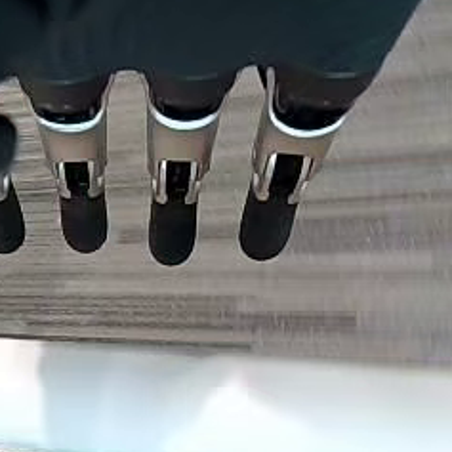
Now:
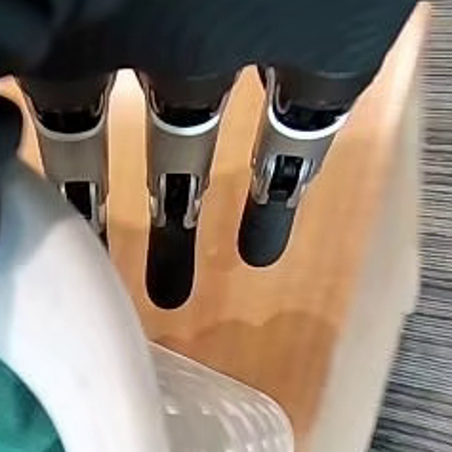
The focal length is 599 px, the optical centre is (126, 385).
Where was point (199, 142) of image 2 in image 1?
on the gripper
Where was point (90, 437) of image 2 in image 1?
moved
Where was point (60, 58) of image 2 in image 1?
on the gripper
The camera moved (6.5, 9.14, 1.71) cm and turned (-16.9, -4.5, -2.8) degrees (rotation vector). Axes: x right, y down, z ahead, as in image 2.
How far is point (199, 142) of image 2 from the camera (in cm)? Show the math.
Match in image 1: it moves with the camera, so can't triangulate
Depth by eye: about 13.5 cm
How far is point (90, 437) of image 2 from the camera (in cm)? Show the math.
Match in image 1: it moved, so can't triangulate
Depth by eye: about 6.1 cm
